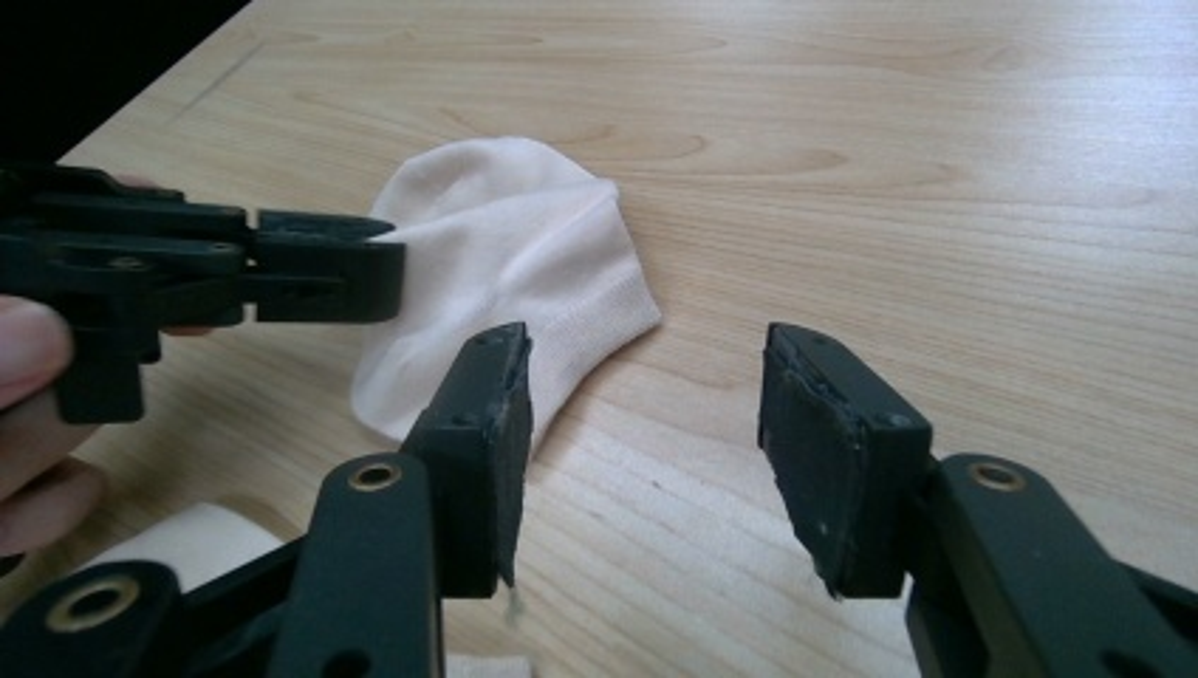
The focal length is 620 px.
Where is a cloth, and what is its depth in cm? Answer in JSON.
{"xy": [504, 218], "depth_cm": 20.1}
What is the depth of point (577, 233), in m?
0.190
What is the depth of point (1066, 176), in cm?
17.9
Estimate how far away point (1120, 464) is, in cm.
13.4
